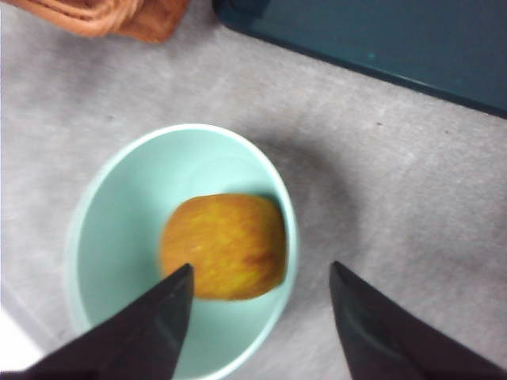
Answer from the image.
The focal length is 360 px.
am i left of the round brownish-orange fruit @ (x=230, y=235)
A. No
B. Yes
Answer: A.
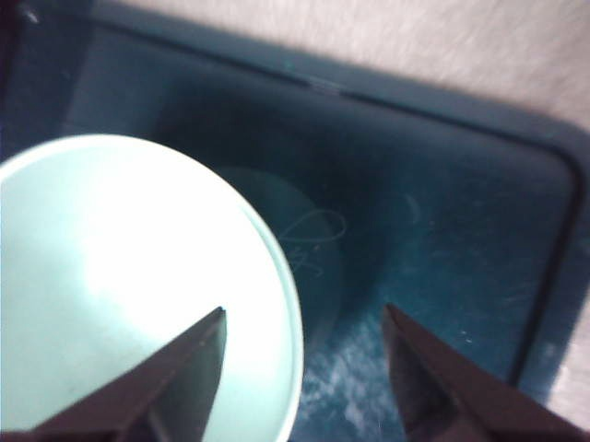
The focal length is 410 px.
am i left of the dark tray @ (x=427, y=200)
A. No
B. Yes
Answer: B.
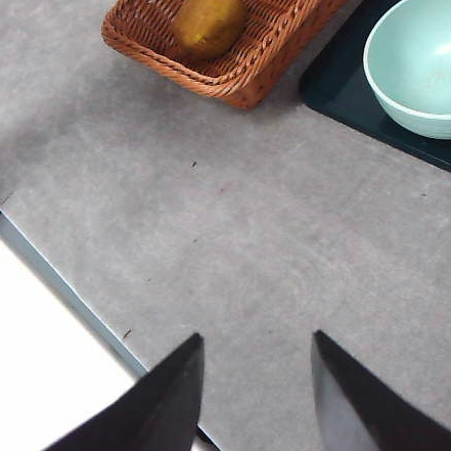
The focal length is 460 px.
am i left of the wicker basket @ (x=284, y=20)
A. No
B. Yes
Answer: B.
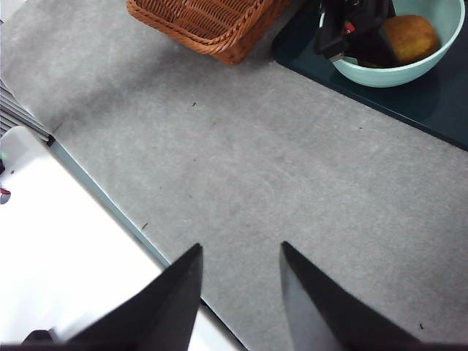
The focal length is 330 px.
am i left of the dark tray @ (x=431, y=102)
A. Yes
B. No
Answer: A.
